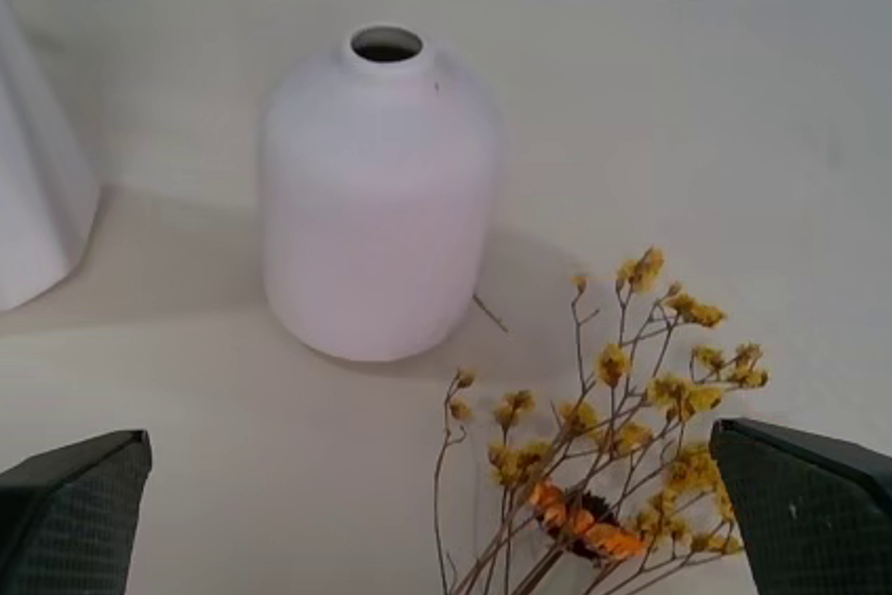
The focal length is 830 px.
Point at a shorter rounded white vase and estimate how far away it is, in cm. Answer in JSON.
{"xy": [380, 133], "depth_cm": 23.2}
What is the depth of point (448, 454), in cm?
26.2
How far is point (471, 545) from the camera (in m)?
0.242
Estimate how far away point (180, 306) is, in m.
0.293
